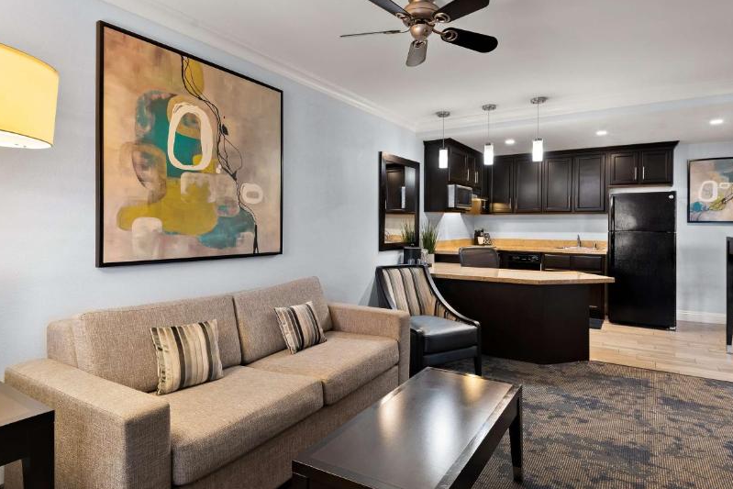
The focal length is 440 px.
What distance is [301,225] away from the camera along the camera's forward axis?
360cm

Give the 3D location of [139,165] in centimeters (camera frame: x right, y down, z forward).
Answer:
(-122, -43, 248)

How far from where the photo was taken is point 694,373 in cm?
353

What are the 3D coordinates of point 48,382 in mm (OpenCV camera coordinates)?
(-1213, 522, 1823)

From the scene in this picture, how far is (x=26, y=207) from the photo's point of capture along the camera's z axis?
6.97 ft

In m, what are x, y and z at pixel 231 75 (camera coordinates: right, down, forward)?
(-0.89, -1.13, 2.95)

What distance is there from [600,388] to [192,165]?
3.26 metres

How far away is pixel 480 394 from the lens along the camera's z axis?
83.1 inches

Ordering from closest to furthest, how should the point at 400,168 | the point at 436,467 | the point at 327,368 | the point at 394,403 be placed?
the point at 436,467 → the point at 394,403 → the point at 327,368 → the point at 400,168

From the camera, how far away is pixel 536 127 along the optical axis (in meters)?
4.60

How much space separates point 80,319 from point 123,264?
460 millimetres

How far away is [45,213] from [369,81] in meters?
2.45

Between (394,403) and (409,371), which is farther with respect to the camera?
(409,371)

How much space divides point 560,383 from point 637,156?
12.2 feet

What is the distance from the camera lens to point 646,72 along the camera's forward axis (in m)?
3.24

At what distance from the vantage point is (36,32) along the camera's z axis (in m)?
2.11

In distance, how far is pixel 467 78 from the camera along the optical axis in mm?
3511

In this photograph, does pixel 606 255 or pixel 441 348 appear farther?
pixel 606 255

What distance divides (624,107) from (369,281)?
2.96m

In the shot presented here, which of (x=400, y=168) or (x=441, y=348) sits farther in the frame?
(x=400, y=168)

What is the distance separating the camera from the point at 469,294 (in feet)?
13.9

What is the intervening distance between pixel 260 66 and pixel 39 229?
1746 millimetres

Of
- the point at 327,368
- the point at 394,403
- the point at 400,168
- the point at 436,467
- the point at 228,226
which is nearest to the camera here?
the point at 436,467
